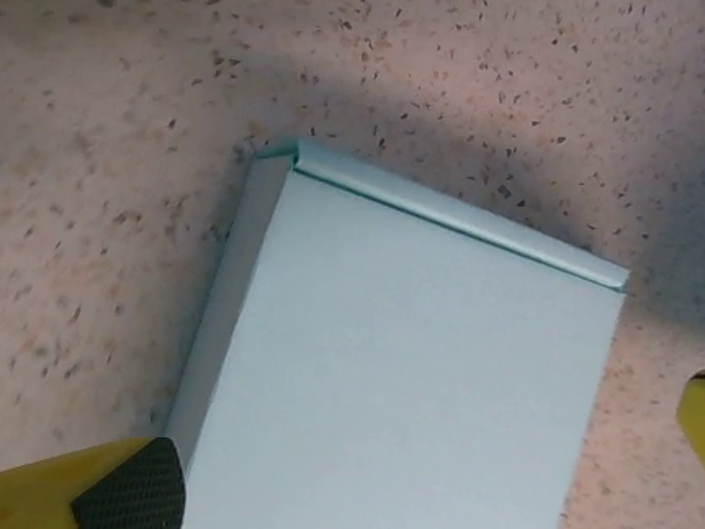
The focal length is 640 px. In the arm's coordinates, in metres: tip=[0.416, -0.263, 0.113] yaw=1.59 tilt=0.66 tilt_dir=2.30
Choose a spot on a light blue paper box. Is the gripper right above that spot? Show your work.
Light blue paper box: pixel (378, 416)
Where the gripper would land: (326, 377)
Error right in the picture ≈ 0.013 m
Error up in the picture ≈ -0.011 m
Picture right, in the arm's axes = (cos(yaw), sin(yaw)) = (cos(1.59), sin(1.59)) = (-0.019, 1.000)
Picture up, in the arm's axes = (-sin(yaw), cos(yaw)) = (-1.000, -0.019)
Move = error right × picture right + error up × picture up = 0.013 × (-0.019, 1.000) + (-0.011) × (-1.000, -0.019) = (0.011, 0.013) m
New position = tip + move = (0.416, -0.263) + (0.011, 0.013) = (0.427, -0.250) m
Length of the move = √(0.011² + 0.013²) = 0.017 m
Lined up (within 0.02 m)? 0.017 < 0.02, so yes
